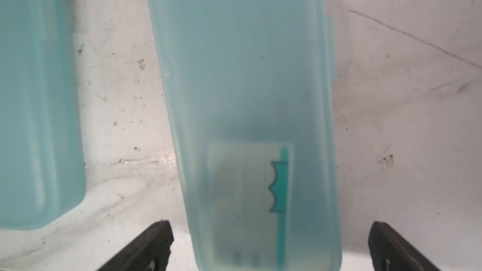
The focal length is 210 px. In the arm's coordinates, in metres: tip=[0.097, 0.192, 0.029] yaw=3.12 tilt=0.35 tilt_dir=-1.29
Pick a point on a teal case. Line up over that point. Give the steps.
Teal case: pixel (32, 178)
Going straight down, the gripper lands at: (277, 207)
Gap right in the picture ≈ -0.128 m
Gap up in the picture ≈ 0.016 m
Picture right, in the arm's axes = (cos(yaw), sin(yaw)) = (cos(3.12), sin(3.12)) = (-1.000, 0.022)
Picture up, in the arm's axes = (-sin(yaw), cos(yaw)) = (-0.022, -1.000)
Move = gap right × picture right + gap up × picture up = -0.128 × (-1.000, 0.022) + 0.016 × (-0.022, -1.000) = (0.128, -0.019) m
Target = tip + move = (0.097, 0.192) + (0.128, -0.019) = (0.225, 0.173) m
Distance to move = √(0.128² + (-0.019)²) = 0.129 m
Already lined up (within 0.02 m)? 0.129 ≥ 0.02, so no
